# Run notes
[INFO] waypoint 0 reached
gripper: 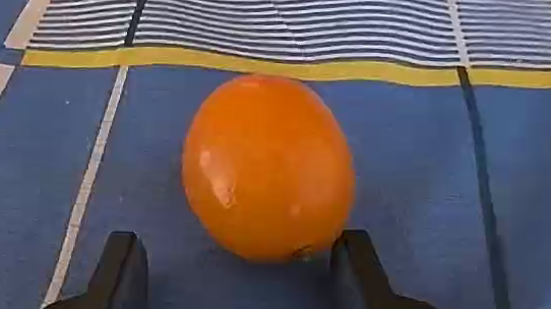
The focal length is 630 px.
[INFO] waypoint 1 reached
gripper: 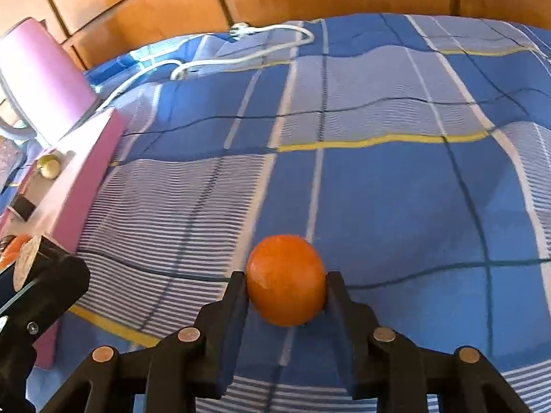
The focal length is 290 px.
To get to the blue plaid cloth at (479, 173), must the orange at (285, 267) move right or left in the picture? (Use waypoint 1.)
right
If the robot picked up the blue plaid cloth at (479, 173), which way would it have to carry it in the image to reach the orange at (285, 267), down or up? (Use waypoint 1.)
down
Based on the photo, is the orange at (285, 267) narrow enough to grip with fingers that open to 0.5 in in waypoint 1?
nope
